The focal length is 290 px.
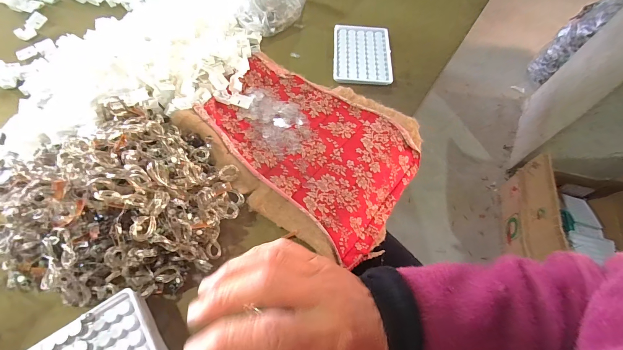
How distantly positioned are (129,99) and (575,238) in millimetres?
1251

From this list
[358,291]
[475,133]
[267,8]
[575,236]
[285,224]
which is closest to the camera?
[358,291]

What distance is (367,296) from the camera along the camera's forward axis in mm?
227

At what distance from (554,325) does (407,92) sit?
13.70 inches

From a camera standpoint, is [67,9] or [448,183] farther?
[448,183]

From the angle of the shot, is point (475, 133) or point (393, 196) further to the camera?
point (475, 133)

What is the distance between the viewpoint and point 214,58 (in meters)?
0.45

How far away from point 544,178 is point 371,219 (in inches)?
32.44

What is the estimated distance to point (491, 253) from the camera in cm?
108.0

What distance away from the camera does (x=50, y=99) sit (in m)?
0.42

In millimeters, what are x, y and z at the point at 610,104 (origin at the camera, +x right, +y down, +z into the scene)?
(956, -225, 943)

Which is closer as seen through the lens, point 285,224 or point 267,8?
point 285,224

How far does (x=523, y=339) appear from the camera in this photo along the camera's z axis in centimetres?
22.9

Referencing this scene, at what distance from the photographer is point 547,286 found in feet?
0.83

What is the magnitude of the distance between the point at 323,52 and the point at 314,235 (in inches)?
12.67

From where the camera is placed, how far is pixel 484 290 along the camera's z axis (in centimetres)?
24.6

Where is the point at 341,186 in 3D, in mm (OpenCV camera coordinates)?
(39, 15, 386)

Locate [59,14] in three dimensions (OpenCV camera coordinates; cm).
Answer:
(-46.5, -29.7, 54.5)

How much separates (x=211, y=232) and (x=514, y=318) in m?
0.31

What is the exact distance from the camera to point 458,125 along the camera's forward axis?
135.4 cm

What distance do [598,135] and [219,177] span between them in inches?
49.82

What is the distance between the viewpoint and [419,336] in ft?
0.73

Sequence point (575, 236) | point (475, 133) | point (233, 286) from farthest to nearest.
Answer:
point (475, 133) → point (575, 236) → point (233, 286)
